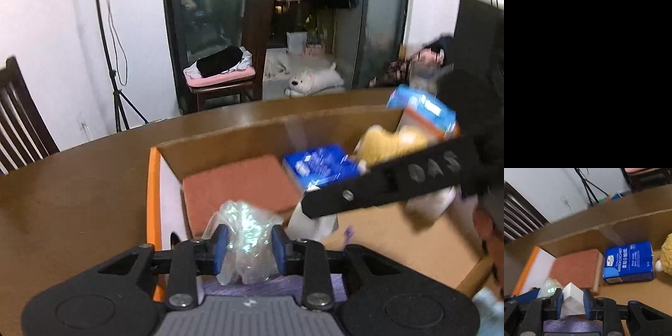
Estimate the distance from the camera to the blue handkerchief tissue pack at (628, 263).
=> Roughly 20.4 cm
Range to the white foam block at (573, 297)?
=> Roughly 12.9 cm
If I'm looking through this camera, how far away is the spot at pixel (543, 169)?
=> Roughly 123.9 cm
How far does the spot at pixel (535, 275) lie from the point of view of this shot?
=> Roughly 25.8 cm
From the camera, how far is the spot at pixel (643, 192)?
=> Roughly 33.4 cm
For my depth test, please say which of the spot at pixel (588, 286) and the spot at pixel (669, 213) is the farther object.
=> The spot at pixel (588, 286)
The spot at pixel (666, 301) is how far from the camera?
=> Roughly 16.6 cm
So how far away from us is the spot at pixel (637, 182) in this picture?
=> Roughly 116.4 cm
